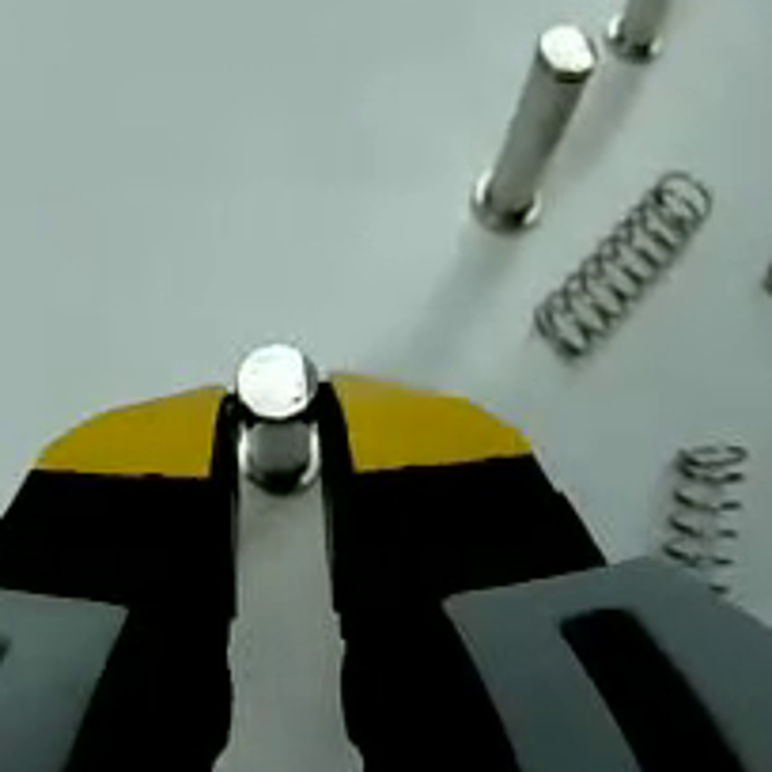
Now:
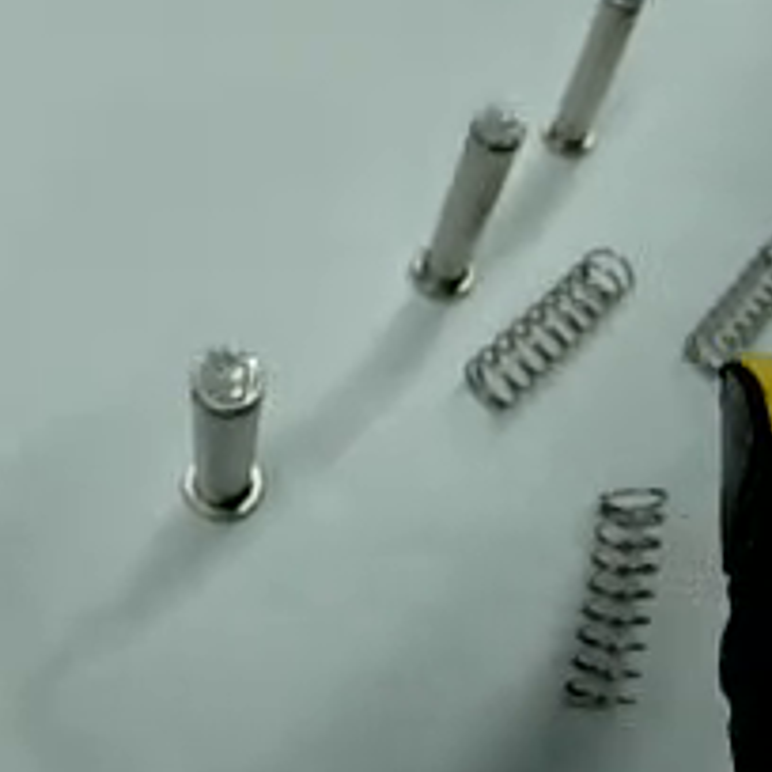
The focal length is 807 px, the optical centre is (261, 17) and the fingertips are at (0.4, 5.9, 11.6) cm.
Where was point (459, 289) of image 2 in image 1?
[525, 221]
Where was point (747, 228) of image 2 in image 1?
out of view
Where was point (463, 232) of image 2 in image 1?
[529, 161]
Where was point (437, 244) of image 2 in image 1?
[500, 174]
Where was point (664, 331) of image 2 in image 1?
[743, 261]
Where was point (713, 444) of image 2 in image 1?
out of view
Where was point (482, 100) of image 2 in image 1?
[542, 15]
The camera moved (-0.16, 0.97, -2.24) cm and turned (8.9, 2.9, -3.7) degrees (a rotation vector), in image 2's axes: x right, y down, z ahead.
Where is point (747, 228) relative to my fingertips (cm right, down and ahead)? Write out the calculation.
In image 1: out of view, so can't triangulate
Estimated depth ~ 21.7 cm
Right of the camera ~ 15.5 cm
Down from the camera ~ 6.7 cm
From the fingertips = (right, down, depth) - fingertips = (15.5, 6.7, 21.7) - (0.4, 5.9, 11.6) = (15.1, 0.8, 10.1) cm
If I closed now, would that point be between the fingertips? no
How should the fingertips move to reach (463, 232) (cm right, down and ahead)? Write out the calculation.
In image 1: (529, 161)
Lens distortion: small
Without the rotation = (529, 161) rotated by (-8.9, -2.9, 3.7) degrees = (480, 308)
Parallax in y = 308 - 232 = 76 px
Pixels from centre = 308 - 17 = 291 px
Depth = (focal length * move down - pixels from centre * move ahead) / parallax = (807 * 0.97 - 291 * (-2.24)) / 76 = (782.79 - (-651.84)) / 76 = 1434.63 / 76 = 18.9 cm
Right of the camera ~ 5.0 cm
Down from the camera ~ 5.3 cm
From the fingertips = (right, down, depth) - fingertips = (5.0, 5.3, 18.9) - (0.4, 5.9, 11.6) = (4.6, -0.6, 7.3) cm
If I closed now, would that point be between the fingertips? no
